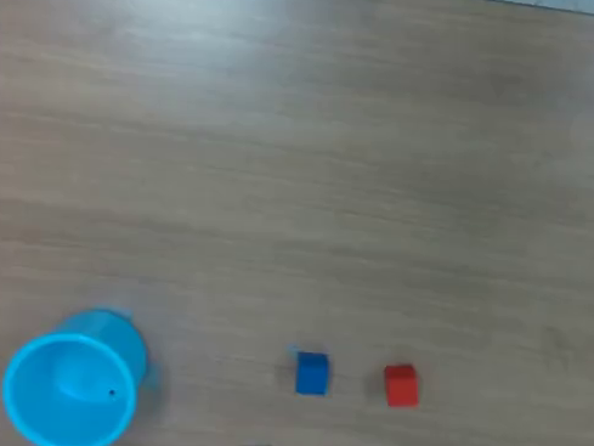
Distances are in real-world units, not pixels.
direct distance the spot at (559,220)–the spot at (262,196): 9.7 inches
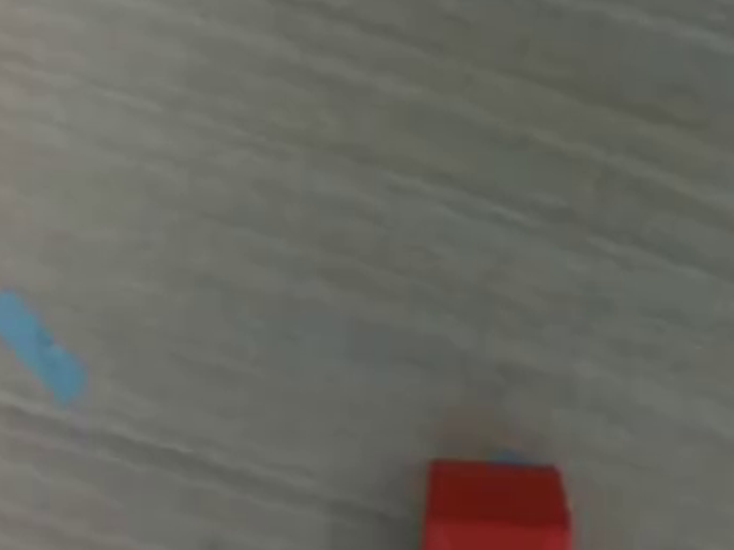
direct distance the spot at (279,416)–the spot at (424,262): 1.6 inches
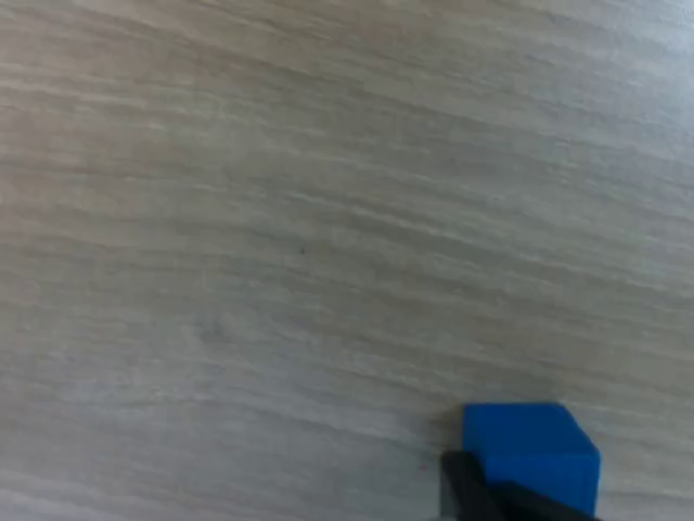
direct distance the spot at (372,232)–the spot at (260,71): 1.7 inches
